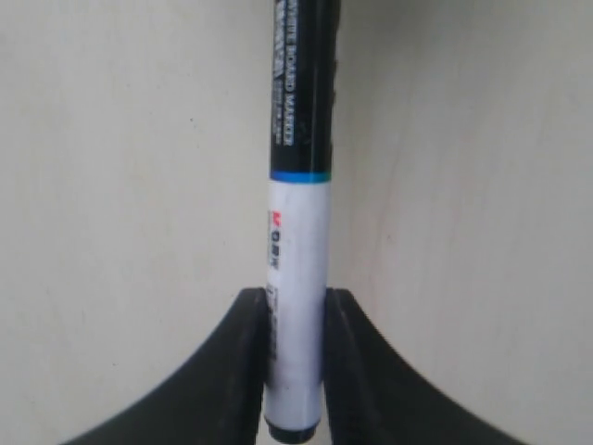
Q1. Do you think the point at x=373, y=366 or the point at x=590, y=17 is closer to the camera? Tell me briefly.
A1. The nearer one is the point at x=373, y=366.

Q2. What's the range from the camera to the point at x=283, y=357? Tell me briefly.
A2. I'd say 106mm.

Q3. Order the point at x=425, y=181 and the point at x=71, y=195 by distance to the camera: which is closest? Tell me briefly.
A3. The point at x=425, y=181, it seems.

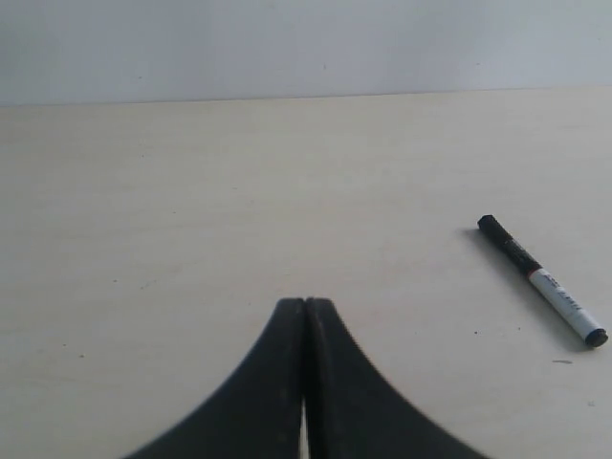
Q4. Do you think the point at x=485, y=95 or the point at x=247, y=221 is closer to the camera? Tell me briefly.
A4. The nearer one is the point at x=247, y=221.

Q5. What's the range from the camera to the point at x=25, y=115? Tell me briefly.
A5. I'd say 589mm.

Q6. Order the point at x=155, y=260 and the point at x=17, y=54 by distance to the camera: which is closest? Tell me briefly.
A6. The point at x=155, y=260, it seems.

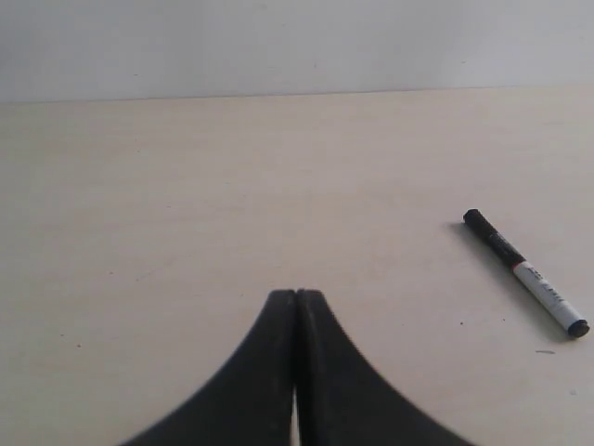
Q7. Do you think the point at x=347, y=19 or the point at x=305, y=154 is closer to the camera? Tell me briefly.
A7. The nearer one is the point at x=305, y=154.

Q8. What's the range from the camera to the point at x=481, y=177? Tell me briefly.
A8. I'd say 524mm.

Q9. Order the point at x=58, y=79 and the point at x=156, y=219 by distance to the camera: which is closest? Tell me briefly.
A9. The point at x=156, y=219, it seems.

